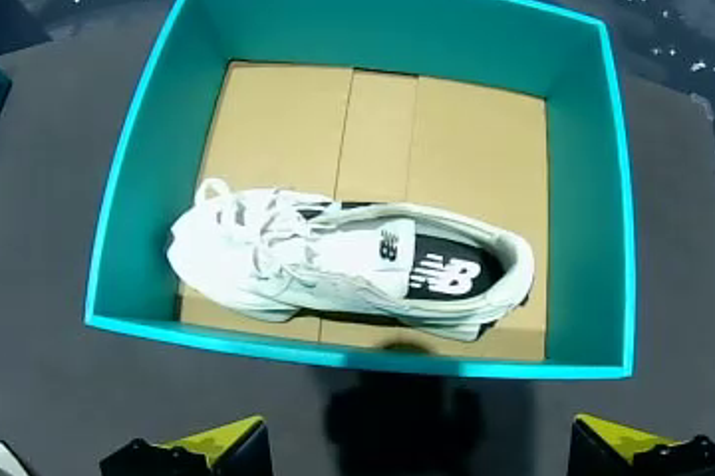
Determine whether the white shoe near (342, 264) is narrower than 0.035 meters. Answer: Nope.
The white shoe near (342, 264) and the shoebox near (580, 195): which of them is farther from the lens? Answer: The shoebox.
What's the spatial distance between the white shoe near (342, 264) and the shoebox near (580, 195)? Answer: 21 centimeters.
